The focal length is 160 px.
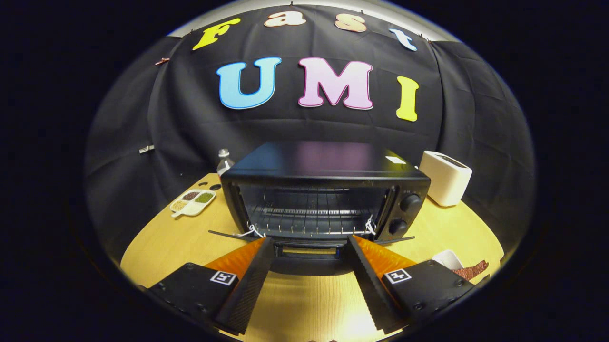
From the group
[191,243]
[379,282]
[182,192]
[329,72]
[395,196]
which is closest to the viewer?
[379,282]

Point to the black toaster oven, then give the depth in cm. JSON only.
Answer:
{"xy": [328, 164], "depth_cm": 25.0}

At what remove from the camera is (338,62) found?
1.714 feet

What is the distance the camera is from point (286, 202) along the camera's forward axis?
0.369m

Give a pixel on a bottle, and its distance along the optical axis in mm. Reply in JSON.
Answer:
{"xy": [223, 161], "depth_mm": 360}

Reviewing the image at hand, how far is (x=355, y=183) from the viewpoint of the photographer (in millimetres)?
205

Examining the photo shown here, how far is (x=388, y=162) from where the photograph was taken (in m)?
0.259

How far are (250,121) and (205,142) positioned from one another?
26.8cm

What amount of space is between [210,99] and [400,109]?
3.151 feet

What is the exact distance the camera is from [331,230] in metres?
0.320

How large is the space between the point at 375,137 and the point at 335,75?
1.321ft

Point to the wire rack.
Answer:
(309, 213)

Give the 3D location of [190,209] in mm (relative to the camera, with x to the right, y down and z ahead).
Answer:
(-384, 120, 385)

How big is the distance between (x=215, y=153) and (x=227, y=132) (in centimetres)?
14.2

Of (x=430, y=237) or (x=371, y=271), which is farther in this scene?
(x=430, y=237)

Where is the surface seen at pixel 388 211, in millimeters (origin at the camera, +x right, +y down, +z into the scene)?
(135, 66, 233)

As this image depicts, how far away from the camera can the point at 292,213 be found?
1.163 ft

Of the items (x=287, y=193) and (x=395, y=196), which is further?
(x=287, y=193)

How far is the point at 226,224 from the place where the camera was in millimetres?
355

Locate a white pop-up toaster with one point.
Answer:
[447,178]

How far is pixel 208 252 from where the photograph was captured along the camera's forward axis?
0.258m

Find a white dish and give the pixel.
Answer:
(447, 259)

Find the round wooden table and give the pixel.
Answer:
[162, 242]
